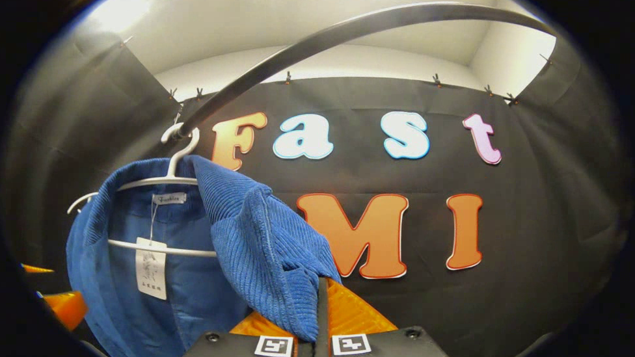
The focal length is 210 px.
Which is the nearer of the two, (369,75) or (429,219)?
(429,219)

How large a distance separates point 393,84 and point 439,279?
2.868 ft

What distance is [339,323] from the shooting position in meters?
0.075

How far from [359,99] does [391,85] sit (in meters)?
0.189

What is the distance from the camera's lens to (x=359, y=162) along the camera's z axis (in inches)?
26.20

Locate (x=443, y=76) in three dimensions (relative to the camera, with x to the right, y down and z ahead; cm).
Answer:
(100.1, -92.9, 126.3)

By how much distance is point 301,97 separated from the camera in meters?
0.805

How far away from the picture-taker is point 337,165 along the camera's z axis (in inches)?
26.29

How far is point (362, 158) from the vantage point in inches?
26.32

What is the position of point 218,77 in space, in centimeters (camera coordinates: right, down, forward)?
(-74.3, -89.2, 131.4)

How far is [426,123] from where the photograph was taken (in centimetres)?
70.0

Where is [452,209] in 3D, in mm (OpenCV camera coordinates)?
(440, 108, 574)

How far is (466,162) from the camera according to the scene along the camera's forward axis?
627mm

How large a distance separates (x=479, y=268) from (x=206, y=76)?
2.121 meters

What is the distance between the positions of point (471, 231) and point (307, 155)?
631 millimetres

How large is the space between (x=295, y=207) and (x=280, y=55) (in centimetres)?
53.6

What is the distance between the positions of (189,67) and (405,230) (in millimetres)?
2223

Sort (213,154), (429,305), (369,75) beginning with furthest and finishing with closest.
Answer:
(369,75) → (213,154) → (429,305)

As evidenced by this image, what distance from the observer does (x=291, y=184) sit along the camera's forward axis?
65.7 cm

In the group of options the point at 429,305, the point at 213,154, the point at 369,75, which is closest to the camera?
the point at 429,305

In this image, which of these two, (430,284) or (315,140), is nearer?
(430,284)

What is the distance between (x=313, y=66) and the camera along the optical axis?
132.3cm

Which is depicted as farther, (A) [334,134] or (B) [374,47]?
(B) [374,47]
